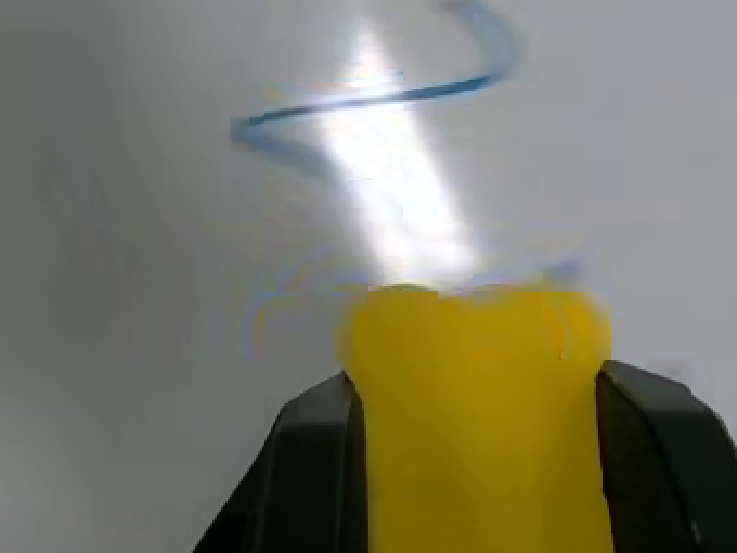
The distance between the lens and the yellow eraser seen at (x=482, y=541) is three inches.
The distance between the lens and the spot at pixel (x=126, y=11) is six inches.
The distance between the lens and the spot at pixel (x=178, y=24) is five inches.
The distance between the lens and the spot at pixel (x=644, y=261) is five inches.
